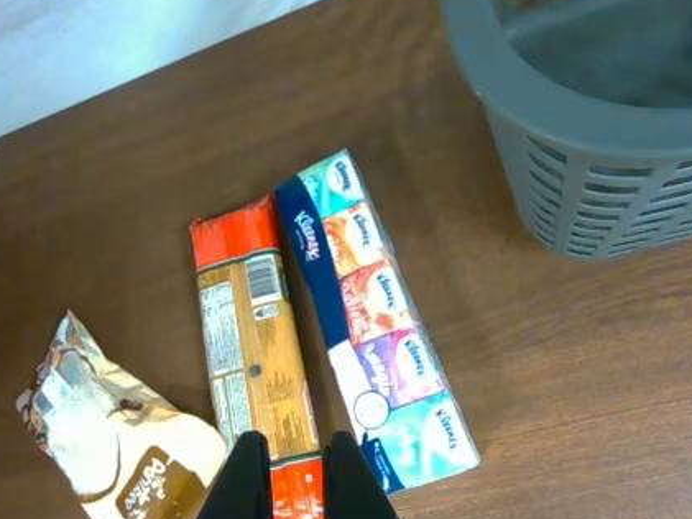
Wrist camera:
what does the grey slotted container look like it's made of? it looks like it's made of plastic.
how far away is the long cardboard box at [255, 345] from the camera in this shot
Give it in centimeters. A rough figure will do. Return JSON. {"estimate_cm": 45}
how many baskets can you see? there's one basket in view.
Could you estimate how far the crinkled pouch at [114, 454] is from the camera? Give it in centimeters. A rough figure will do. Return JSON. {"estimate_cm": 46}
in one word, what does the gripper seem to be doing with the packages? grasping
